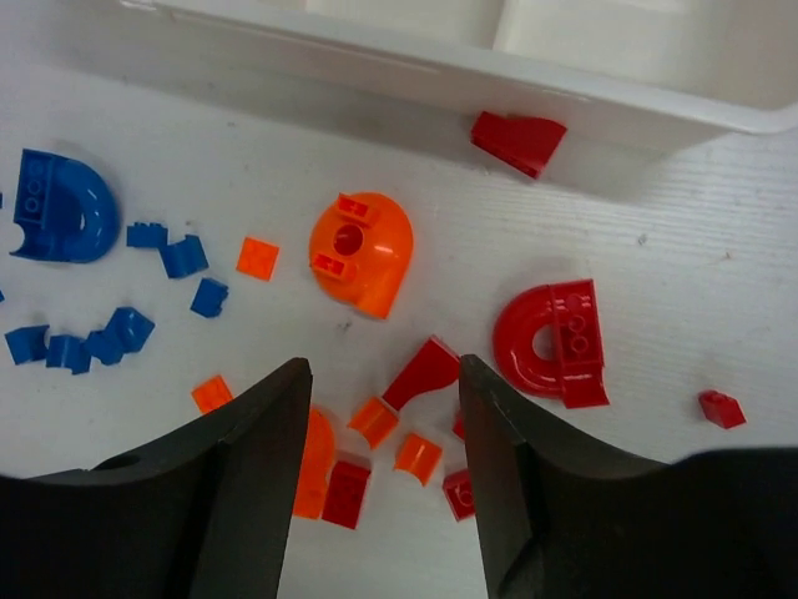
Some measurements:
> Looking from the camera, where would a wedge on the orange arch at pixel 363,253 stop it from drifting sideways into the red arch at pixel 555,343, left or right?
right
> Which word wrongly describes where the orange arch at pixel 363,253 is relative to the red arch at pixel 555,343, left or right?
right
